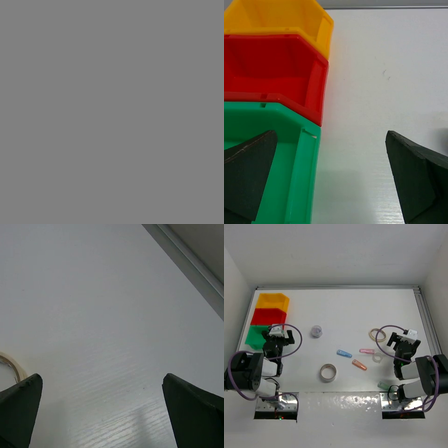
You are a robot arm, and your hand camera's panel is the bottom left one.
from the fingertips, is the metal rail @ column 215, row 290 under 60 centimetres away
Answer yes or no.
Yes
